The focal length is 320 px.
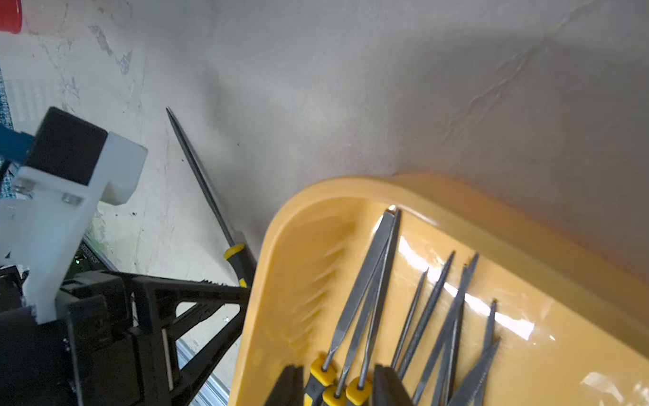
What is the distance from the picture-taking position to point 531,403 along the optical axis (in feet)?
0.47

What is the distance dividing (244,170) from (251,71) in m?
0.06

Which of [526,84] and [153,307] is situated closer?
[526,84]

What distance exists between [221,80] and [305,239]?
0.442ft

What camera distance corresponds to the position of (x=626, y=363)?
11.9 centimetres

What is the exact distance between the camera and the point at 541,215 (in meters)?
0.12

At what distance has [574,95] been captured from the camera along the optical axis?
110 mm

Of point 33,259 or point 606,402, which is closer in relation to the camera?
point 606,402

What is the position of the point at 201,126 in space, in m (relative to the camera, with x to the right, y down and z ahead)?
(-0.090, -0.053, 0.241)

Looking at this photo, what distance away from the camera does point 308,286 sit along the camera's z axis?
0.17 meters

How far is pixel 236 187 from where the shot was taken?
235mm

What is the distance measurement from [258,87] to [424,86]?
104 mm

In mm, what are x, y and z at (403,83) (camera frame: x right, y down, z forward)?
(36, -51, 145)

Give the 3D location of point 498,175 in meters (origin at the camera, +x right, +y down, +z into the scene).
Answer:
(0.073, -0.011, 0.130)

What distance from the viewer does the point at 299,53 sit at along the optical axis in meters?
0.17

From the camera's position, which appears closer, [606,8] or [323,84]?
[606,8]

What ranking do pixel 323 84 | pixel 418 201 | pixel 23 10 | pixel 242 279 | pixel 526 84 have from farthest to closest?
pixel 23 10 > pixel 242 279 > pixel 323 84 > pixel 526 84 > pixel 418 201

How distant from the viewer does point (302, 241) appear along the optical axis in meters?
0.13

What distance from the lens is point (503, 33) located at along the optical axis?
0.387ft

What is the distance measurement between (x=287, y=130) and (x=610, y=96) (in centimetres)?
14.8

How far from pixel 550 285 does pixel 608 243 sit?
0.232 ft

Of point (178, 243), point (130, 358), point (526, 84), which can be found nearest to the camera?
point (526, 84)

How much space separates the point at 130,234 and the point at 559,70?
40.1cm
